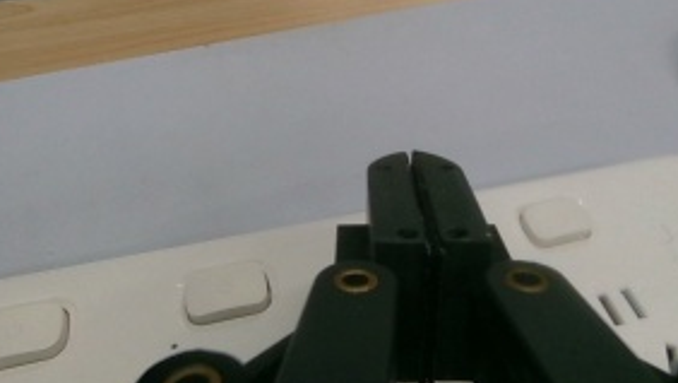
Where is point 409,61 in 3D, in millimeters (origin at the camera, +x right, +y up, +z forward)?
(31, 56, 222)

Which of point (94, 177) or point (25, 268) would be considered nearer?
point (25, 268)

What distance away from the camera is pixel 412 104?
205mm

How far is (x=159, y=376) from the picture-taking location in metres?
0.059

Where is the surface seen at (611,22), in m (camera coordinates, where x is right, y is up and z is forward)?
(0.136, 0.084, 0.250)

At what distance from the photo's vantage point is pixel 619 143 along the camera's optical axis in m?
0.197

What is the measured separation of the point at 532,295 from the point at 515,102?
156 millimetres

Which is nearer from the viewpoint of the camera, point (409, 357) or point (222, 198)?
point (409, 357)

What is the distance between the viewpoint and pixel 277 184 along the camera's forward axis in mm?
176

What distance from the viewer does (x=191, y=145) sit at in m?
0.185

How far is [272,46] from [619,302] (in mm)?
165

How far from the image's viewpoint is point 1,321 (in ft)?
0.361

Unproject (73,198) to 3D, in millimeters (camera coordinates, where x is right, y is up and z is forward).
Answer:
(-84, -2, 168)

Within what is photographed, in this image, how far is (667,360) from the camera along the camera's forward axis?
0.370 ft

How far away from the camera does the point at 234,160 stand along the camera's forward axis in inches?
7.17

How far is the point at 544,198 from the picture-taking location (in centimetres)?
14.1

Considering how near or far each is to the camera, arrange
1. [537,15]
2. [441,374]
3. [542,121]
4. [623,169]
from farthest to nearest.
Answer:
[537,15], [542,121], [623,169], [441,374]

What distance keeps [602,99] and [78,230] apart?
203mm

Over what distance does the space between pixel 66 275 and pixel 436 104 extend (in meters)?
0.142

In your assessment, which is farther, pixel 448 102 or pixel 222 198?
pixel 448 102

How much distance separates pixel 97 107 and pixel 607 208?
0.175m

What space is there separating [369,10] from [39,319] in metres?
0.228

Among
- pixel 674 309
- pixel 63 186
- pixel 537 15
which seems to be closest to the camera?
pixel 674 309
